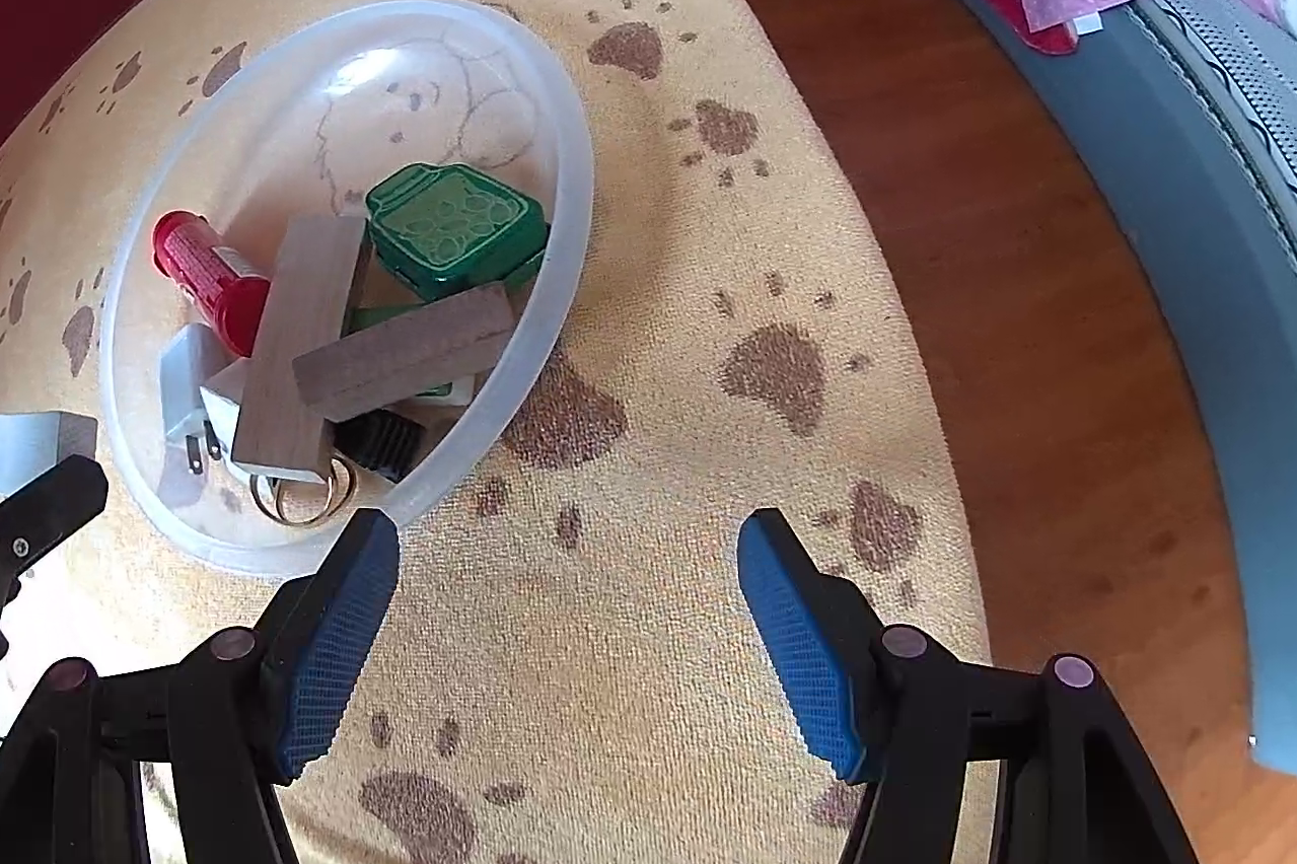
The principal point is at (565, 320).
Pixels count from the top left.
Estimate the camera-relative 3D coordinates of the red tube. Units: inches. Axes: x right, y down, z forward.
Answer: (-5.6, -1.5, 8.0)
